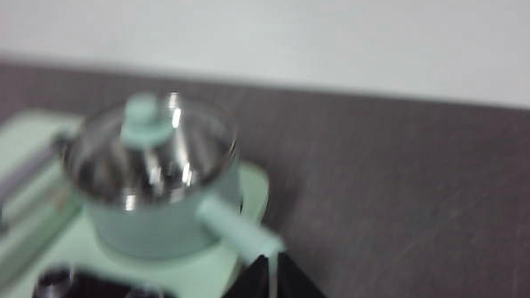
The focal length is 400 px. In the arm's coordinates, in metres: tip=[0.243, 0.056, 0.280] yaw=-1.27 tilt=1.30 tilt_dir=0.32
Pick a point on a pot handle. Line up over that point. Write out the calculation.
Pot handle: at (250, 239)
Spot straight below the gripper: below the image
Gap right in the image ≈ -0.025 m
Gap up in the image ≈ 0.140 m
Image right, in the arm's axes = (cos(yaw), sin(yaw)) = (cos(-1.27), sin(-1.27)) = (0.296, -0.955)
Image up, in the arm's axes = (-sin(yaw), cos(yaw)) = (0.955, 0.296)
Move = gap right * image right + gap up * image up = -0.025 * (0.296, -0.955) + 0.140 * (0.955, 0.296) = (0.126, 0.065) m
Goal = tip + move = (0.243, 0.056) + (0.126, 0.065) = (0.369, 0.121) m
Distance to move = sqrt(0.126^2 + 0.065^2) = 0.142 m
Already lined up (within 0.02 m)? 0.142 >= 0.02, so no
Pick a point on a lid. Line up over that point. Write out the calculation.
Lid: at (149, 150)
Spot straight below the gripper: below the image
Gap right in the image ≈ -0.113 m
Gap up in the image ≈ 0.209 m
Image right, in the arm's axes = (cos(yaw), sin(yaw)) = (cos(-1.27), sin(-1.27)) = (0.296, -0.955)
Image up, in the arm's axes = (-sin(yaw), cos(yaw)) = (0.955, 0.296)
Move = gap right * image right + gap up * image up = -0.113 * (0.296, -0.955) + 0.209 * (0.955, 0.296) = (0.166, 0.170) m
Goal = tip + move = (0.243, 0.056) + (0.166, 0.170) = (0.409, 0.226) m
Distance to move = sqrt(0.166^2 + 0.170^2) = 0.238 m
Already lined up (within 0.02 m)? 0.238 >= 0.02, so no
